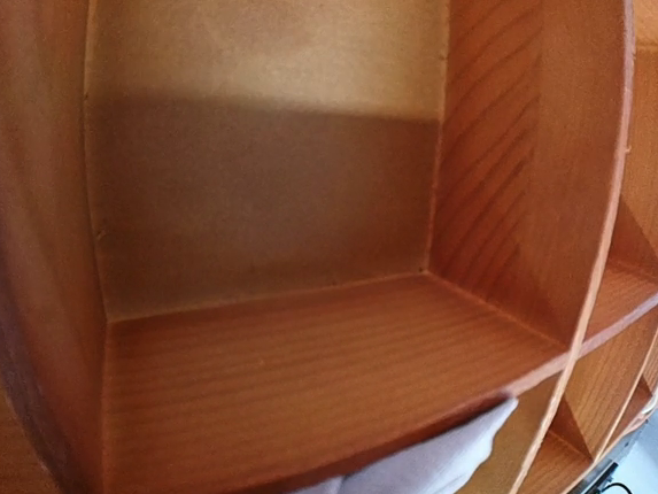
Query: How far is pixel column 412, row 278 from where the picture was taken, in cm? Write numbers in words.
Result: Ten centimetres.
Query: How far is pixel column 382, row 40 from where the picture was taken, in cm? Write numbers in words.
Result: Eight centimetres.
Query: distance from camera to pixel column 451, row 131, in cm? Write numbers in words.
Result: Nine centimetres.
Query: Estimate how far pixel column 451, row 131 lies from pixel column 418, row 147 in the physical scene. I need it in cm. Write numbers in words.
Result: One centimetre.
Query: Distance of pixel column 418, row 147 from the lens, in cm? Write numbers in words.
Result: Nine centimetres.
